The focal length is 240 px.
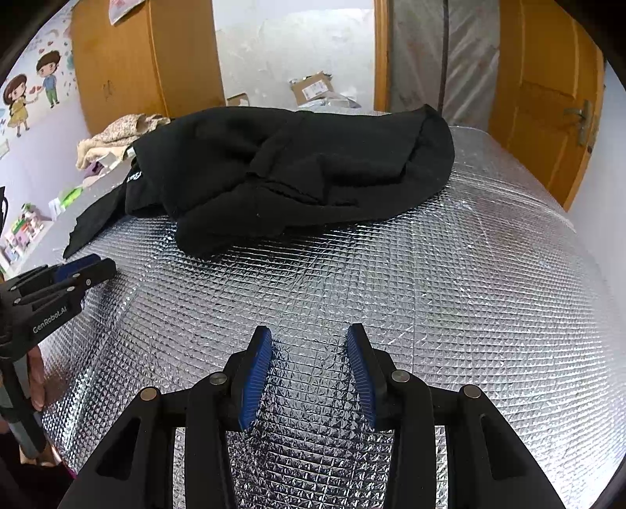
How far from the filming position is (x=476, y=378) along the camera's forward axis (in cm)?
11.6

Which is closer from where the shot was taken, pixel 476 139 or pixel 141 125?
pixel 476 139

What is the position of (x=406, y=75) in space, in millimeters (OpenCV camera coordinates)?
(592, -1220, 1073)

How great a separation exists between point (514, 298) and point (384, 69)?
1.35 m

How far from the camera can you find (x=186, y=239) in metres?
0.18

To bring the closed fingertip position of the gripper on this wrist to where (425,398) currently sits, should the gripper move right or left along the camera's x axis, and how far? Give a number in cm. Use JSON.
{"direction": "right", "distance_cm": 3.6}

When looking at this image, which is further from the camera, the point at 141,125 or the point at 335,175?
the point at 141,125

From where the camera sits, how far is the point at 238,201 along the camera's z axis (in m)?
0.17

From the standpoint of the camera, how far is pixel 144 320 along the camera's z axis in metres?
0.16

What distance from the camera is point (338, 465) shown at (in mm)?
94

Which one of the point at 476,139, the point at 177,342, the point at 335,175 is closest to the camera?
the point at 177,342

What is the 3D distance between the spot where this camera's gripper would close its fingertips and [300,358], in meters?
0.02

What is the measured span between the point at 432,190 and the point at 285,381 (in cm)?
24.0

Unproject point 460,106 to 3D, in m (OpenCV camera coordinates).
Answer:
(0.986, -1.082, 1.107)

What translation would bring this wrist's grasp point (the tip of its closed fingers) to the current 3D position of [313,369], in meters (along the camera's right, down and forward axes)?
(0.000, 0.022, 0.003)

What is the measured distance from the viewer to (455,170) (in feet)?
0.96

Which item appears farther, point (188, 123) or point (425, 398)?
point (188, 123)

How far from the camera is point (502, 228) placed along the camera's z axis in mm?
208

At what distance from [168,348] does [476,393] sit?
178 millimetres

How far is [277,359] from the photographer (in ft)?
0.45

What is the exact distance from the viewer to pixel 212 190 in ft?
0.59

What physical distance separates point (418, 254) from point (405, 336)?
76 mm

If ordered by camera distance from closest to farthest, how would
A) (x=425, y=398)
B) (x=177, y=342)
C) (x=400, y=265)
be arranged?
(x=425, y=398) → (x=177, y=342) → (x=400, y=265)

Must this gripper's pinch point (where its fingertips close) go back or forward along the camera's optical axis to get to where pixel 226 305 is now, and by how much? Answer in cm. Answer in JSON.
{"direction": "forward", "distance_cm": 3.5}

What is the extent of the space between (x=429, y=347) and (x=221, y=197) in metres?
0.18

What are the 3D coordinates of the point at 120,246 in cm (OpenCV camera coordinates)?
(-23.0, -2.7, 22.1)

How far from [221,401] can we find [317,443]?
0.221 ft
